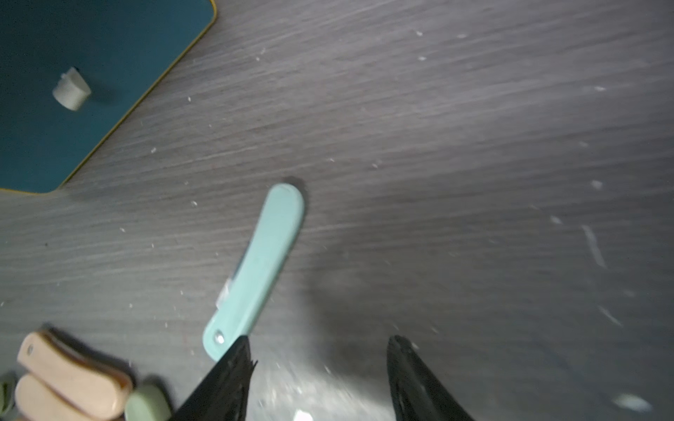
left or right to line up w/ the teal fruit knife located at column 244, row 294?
Left, as far as I can tell.
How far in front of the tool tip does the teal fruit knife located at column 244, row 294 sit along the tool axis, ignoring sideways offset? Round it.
Around 0.03 metres forward.
